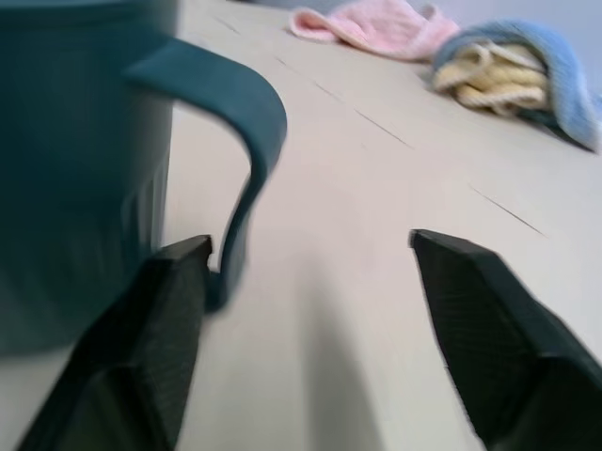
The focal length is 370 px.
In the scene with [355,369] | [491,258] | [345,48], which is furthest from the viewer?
[345,48]

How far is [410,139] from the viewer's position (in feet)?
0.989

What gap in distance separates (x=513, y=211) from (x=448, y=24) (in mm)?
486

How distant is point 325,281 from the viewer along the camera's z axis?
0.152m

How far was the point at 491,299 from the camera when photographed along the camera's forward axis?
2.56 inches

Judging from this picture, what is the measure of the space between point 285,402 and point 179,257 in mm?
59

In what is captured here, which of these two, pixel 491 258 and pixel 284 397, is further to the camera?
pixel 284 397

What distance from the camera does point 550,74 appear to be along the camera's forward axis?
0.406 metres

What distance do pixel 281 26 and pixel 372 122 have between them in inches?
12.89

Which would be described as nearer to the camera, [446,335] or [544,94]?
[446,335]

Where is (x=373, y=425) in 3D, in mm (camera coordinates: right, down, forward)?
(23, 60, 109)

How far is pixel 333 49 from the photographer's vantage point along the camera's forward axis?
1.674ft

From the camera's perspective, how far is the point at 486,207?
238 mm

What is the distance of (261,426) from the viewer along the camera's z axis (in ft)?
0.332

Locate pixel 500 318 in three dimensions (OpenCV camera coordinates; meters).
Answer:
(0.035, 0.016, 0.063)

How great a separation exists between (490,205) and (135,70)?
235mm

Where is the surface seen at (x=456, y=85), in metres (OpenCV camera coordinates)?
(0.191, -0.167, 0.439)

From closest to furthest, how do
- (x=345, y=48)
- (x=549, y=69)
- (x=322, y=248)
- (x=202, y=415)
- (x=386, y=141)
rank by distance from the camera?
(x=202, y=415), (x=322, y=248), (x=386, y=141), (x=549, y=69), (x=345, y=48)

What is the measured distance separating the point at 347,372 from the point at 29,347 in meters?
0.093

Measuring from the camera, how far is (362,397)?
0.115 m

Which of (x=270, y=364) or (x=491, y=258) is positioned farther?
(x=270, y=364)

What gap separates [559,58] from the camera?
1.311 ft

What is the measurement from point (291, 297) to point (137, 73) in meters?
0.096
